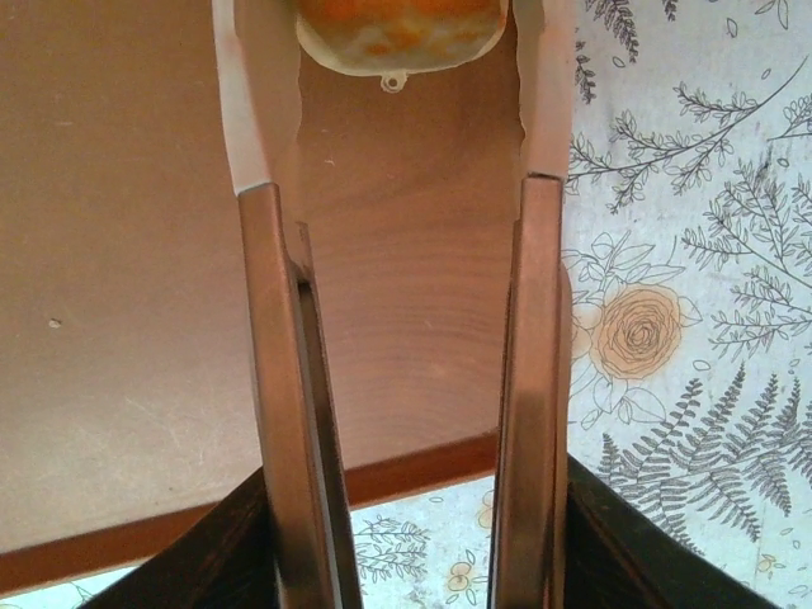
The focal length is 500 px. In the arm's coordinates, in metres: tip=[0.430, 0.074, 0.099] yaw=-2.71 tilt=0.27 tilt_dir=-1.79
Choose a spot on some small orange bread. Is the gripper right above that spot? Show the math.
Small orange bread: pixel (400, 32)
Spot straight below the gripper: (375, 340)
Gap right in the image ~ 0.004 m
Gap up in the image ~ 0.090 m
Image right, in the arm's axes = (cos(yaw), sin(yaw)) = (cos(-2.71), sin(-2.71)) = (-0.908, -0.418)
Image up, in the arm's axes = (-sin(yaw), cos(yaw)) = (0.418, -0.908)
Move = gap right * image right + gap up * image up = 0.004 * (-0.908, -0.418) + 0.090 * (0.418, -0.908) = (0.034, -0.083) m
New position = tip + move = (0.430, 0.074) + (0.034, -0.083) = (0.464, -0.009) m
Length of the move = sqrt(0.034**2 + (-0.083)**2) = 0.090 m
Lined up (within 0.02 m)? 0.090 >= 0.02, so no
